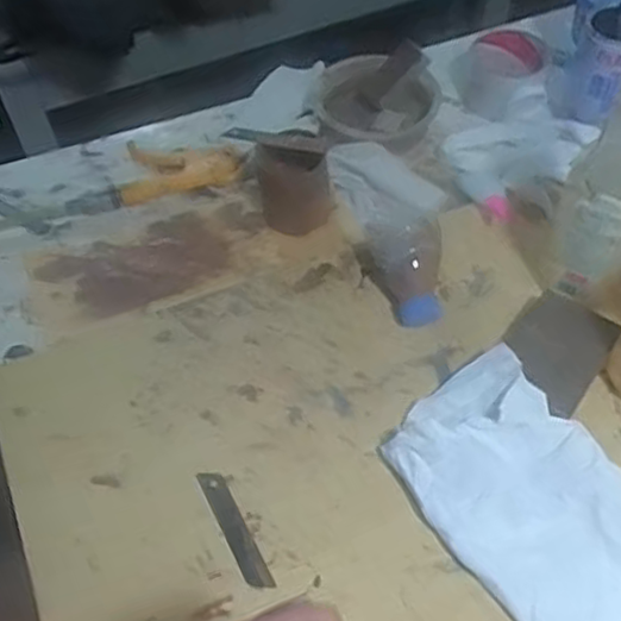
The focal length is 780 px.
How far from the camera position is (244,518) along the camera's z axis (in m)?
0.56

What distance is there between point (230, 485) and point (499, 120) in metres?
0.46

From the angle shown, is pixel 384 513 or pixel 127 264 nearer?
pixel 384 513

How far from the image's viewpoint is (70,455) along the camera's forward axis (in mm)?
592

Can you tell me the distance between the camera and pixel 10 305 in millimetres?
703

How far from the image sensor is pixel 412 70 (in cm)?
81.3

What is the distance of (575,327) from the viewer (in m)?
0.59

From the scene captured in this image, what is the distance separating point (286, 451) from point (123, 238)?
28.5cm

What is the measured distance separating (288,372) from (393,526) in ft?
0.49

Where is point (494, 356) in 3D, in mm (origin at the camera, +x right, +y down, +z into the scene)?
(140, 35, 598)

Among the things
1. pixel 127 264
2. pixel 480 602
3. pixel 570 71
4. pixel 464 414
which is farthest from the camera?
pixel 570 71

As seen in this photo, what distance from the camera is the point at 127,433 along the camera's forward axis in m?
0.61

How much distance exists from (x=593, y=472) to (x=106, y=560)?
35.0 cm

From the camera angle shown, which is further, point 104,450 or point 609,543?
point 104,450

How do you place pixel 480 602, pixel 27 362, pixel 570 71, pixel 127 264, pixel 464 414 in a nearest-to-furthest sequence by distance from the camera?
pixel 480 602 → pixel 464 414 → pixel 27 362 → pixel 127 264 → pixel 570 71

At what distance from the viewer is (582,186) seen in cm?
59.3

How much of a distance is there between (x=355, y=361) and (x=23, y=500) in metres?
0.27

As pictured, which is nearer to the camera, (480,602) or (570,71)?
(480,602)

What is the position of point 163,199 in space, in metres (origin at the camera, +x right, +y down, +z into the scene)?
(-0.142, -0.107, 0.767)

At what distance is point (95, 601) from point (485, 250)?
1.413ft

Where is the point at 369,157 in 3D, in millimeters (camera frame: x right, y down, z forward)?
(57, -149, 776)

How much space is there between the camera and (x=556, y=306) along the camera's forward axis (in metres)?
0.61

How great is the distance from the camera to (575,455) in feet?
1.82
